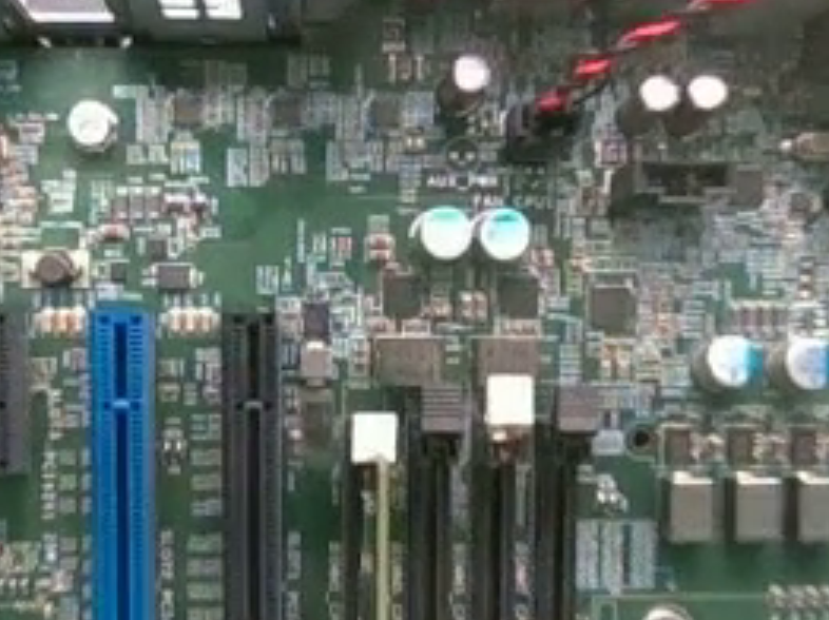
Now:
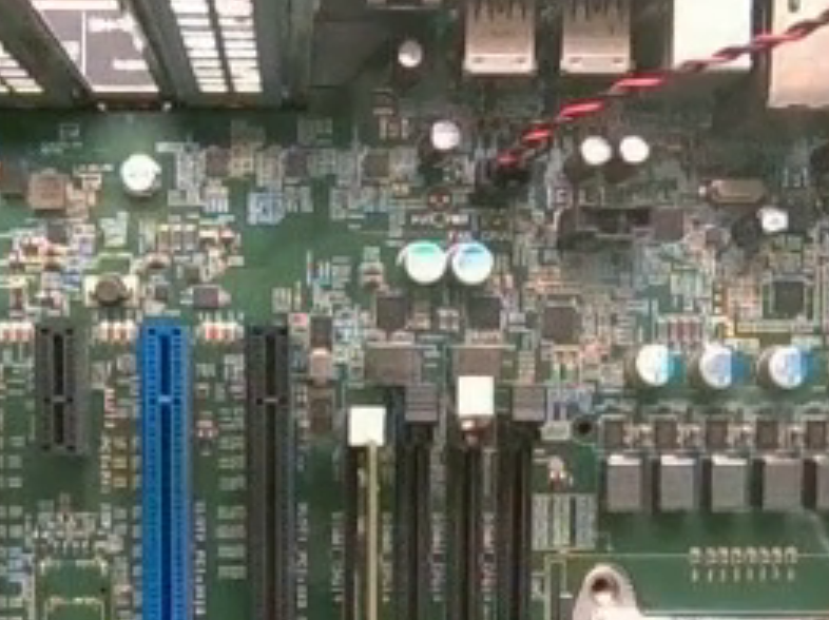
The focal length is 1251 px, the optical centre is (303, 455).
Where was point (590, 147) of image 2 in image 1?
[652, 87]
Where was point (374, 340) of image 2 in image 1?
[382, 330]
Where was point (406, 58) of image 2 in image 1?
out of view
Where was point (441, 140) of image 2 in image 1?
[466, 80]
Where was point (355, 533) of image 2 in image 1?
[359, 569]
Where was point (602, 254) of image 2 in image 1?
[663, 224]
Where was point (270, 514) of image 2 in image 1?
[253, 544]
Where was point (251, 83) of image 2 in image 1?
[229, 8]
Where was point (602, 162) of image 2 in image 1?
[667, 107]
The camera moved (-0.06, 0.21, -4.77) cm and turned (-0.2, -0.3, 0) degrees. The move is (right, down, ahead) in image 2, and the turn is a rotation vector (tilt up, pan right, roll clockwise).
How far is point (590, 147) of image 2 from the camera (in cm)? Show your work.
In image 1: (652, 87)
Lens distortion: small
Without the rotation = (652, 87) rotated by (0.2, 0.3, 0) degrees = (659, 82)
Disparity in x = 659 - 590 = 69 px
Pixels from centre = 659 - 303 = 356 px
Depth = (focal length * move right - pixels from centre * move ahead) / disparity = (1251 * (-0.06) - 356 * (-4.77)) / 69 = (-75.06 - (-1698.12)) / 69 = 1623.06 / 69 = 23.5 cm
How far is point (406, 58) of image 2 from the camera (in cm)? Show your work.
In image 1: out of view, so can't triangulate
Depth: about 23.3 cm
